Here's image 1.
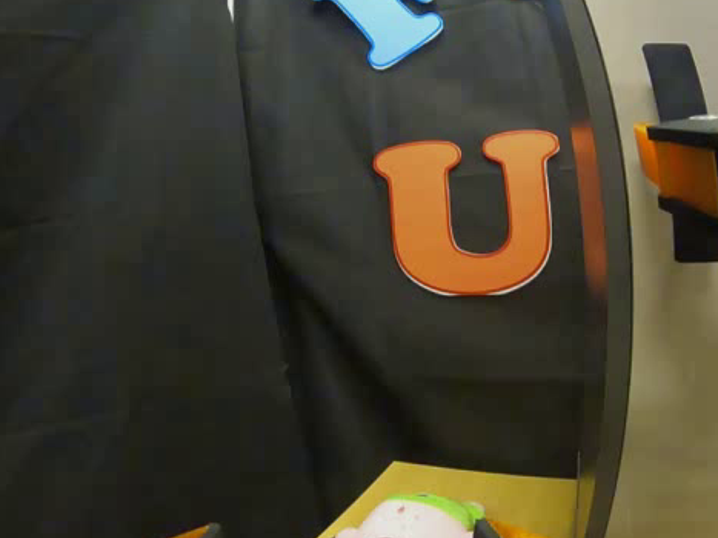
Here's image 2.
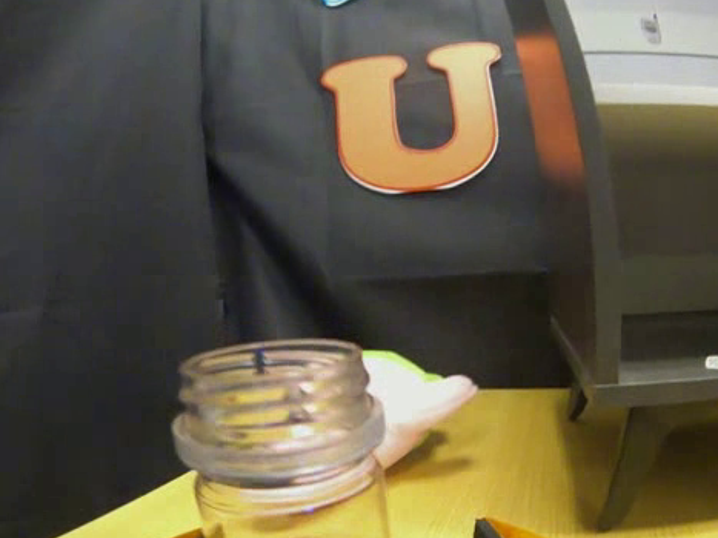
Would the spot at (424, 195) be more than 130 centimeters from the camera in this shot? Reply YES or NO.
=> NO
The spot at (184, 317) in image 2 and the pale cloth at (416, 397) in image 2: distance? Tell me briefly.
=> About 51.5 centimeters apart.
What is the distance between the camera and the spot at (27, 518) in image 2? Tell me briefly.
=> Looks like 54.1 centimeters.
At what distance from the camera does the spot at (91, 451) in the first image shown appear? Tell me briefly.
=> About 67.6 centimeters.
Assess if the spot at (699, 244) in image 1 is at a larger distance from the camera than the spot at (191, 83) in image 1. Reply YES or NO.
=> NO
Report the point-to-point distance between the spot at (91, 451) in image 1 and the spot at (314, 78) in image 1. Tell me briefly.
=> approx 84.8 centimeters
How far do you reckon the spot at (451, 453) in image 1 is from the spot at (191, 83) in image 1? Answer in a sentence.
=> The distance is about 88.8 centimeters.
